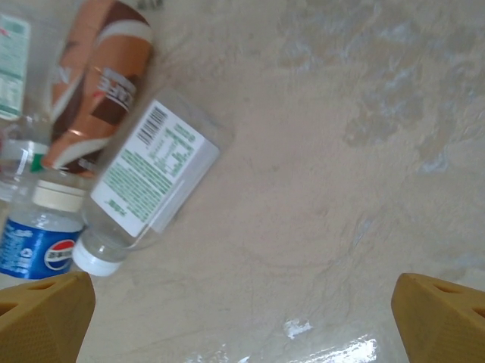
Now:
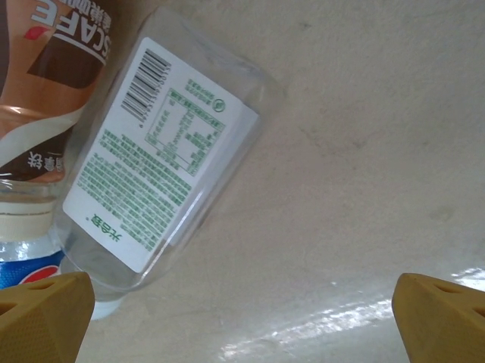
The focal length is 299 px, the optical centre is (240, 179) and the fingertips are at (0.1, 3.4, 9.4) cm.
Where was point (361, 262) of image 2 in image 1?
[276, 243]
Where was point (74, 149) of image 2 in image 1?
[103, 160]
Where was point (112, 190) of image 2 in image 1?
[124, 184]
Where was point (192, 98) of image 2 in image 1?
[177, 134]
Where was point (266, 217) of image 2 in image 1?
[219, 213]
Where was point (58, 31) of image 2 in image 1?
[108, 94]
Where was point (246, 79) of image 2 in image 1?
[209, 125]
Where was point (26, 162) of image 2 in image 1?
[77, 163]
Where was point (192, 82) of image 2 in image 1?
[178, 125]
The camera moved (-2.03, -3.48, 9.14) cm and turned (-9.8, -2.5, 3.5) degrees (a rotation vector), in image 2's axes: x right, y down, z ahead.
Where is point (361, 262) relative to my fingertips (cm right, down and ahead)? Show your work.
In image 1: (276, 243)
Lens distortion: small
With the camera's turn undone = (276, 243) rotated by (9.8, 2.5, -3.5) degrees = (291, 189)
Parallax in y = 189 - 262 = -73 px
Pixels from centre = 189 - 179 = 10 px
Depth = (focal length * move down - pixels from centre * move ahead) / parallax = (299 * (-3.48) - 10 * 9.14) / (-73) = (-1040.52 - 91.4) / (-73) = -1131.92 / (-73) = 15.5 cm
Right of the camera = (x - centre x) * depth / focal length = (361 - 240) * 15.5 / 299 = 6.3 cm
Down from the camera = (y - centre y) * depth / focal length = (262 - 179) * 15.5 / 299 = 4.3 cm
Offset = (right, down, depth) - fingertips = (6.3, 4.3, 15.5) - (0.1, 3.4, 9.4) = (6.2, 0.9, 6.1) cm
Would closing now pinch that exact spot? no
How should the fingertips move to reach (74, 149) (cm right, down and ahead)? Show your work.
In image 1: (103, 160)
Lens distortion: small
With the camera's turn undone = (103, 160) rotated by (9.8, 2.5, -3.5) degrees = (113, 117)
Parallax in x = 113 - 74 = 39 px
Pixels from centre = 113 - 240 = -127 px
Depth = (focal length * move right - pixels from centre * move ahead) / parallax = (299 * (-2.03) - (-127) * 9.14) / 39 = (-606.97 - (-1160.78)) / 39 = 553.81 / 39 = 14.2 cm
Right of the camera = (x - centre x) * depth / focal length = (74 - 240) * 14.2 / 299 = -7.9 cm
Down from the camera = (y - centre y) * depth / focal length = (149 - 179) * 14.2 / 299 = -1.4 cm
Offset = (right, down, depth) - fingertips = (-7.9, -1.4, 14.2) - (0.1, 3.4, 9.4) = (-8.0, -4.8, 4.8) cm
Would closing now pinch that exact spot? no
